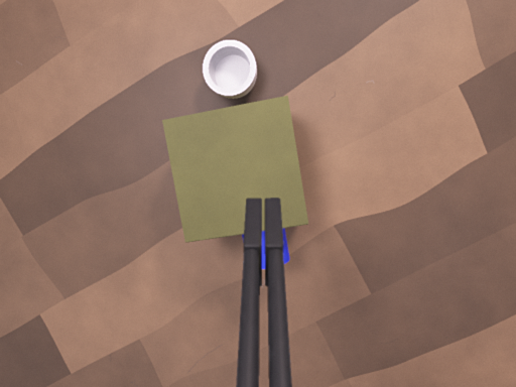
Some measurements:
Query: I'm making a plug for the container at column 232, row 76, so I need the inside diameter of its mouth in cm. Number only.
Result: 2.9
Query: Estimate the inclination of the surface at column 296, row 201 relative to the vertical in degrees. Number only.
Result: 90
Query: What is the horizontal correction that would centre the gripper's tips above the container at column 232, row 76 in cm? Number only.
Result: 9.4
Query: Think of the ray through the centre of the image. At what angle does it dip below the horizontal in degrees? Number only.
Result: 83
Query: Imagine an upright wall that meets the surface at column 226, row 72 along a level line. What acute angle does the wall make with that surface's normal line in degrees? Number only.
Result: 0
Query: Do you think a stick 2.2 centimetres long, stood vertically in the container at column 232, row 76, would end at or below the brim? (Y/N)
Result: N
